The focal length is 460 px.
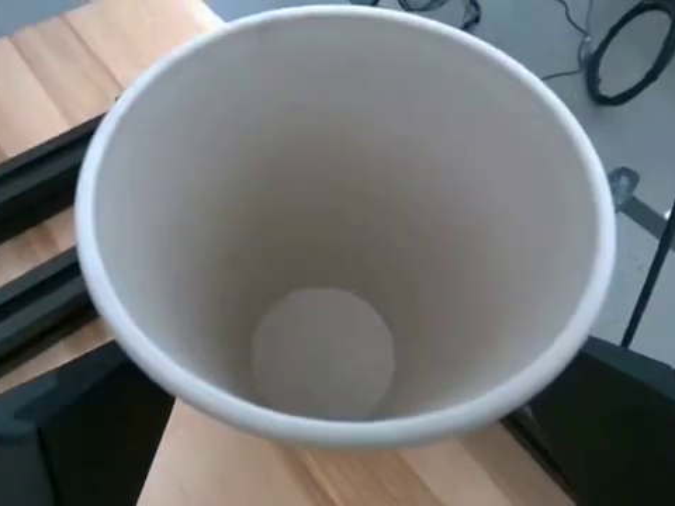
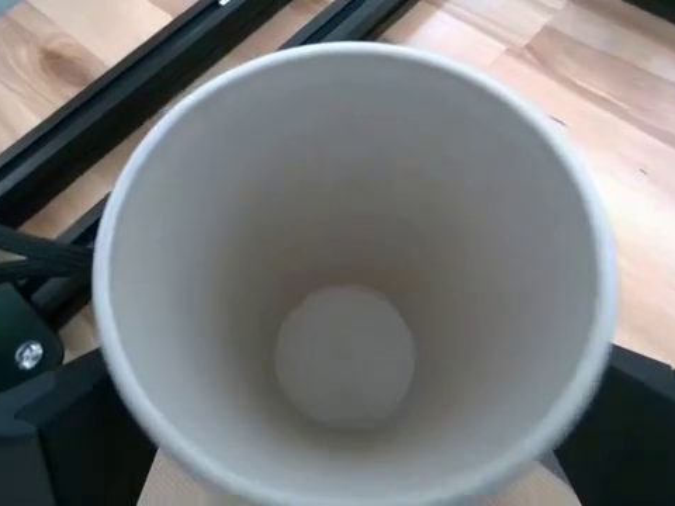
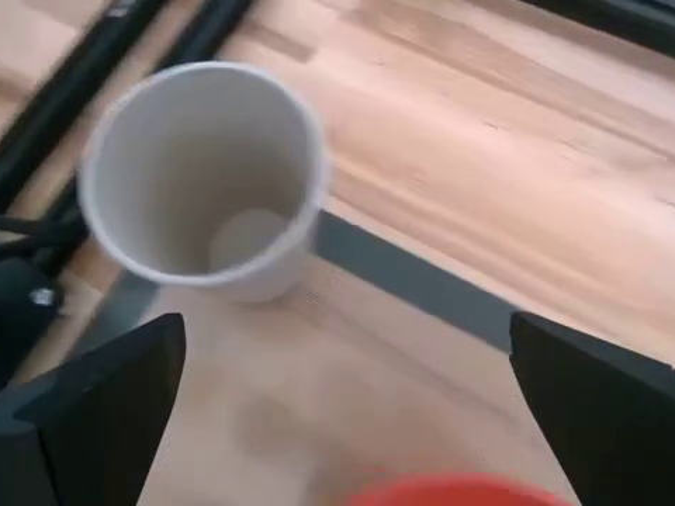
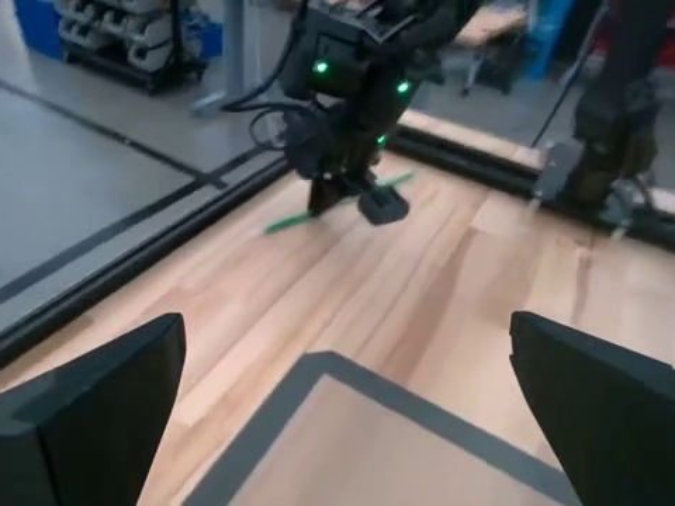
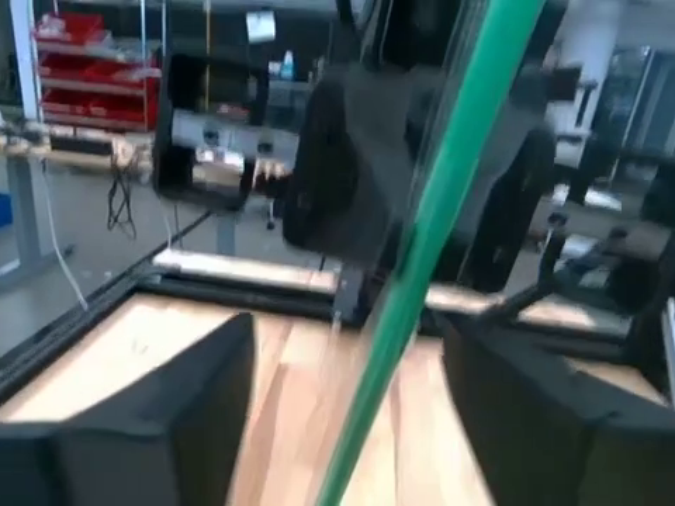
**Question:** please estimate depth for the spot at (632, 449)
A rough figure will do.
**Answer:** Around 0.05m

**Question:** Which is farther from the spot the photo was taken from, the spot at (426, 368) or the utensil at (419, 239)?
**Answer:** The spot at (426, 368)

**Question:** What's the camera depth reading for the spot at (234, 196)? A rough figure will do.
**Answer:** Around 0.17m

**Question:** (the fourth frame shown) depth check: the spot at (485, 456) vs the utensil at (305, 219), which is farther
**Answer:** The utensil at (305, 219)

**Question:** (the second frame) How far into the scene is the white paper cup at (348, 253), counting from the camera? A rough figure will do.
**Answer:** Around 0.14m

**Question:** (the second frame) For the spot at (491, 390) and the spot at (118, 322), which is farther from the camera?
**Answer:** The spot at (491, 390)

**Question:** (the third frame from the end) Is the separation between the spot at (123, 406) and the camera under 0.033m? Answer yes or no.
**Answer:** No

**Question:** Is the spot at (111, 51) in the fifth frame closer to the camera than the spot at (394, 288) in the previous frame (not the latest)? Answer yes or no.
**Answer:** No

